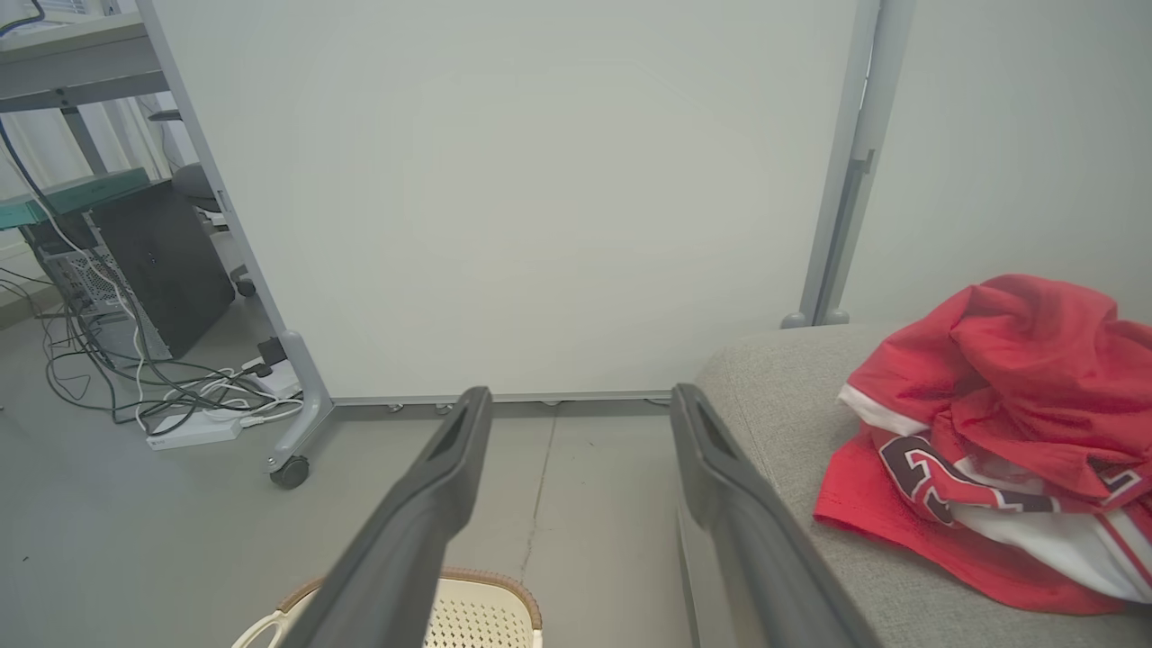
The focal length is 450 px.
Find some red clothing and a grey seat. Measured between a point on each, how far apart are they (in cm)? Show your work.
Red clothing: at (999, 432), depth ≈ 23.6 cm
Grey seat: at (774, 395), depth ≈ 40.2 cm
Difference across the image ≈ 5.2 cm
Depth difference = 40.2 − 23.6 = 16.6 cm
Total distance = √(difference across the image² + depth difference²) = √(5.2² + 16.6²) = 17.4 cm
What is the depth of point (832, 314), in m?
0.76
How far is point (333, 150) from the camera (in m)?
0.67
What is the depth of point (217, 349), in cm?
134.3
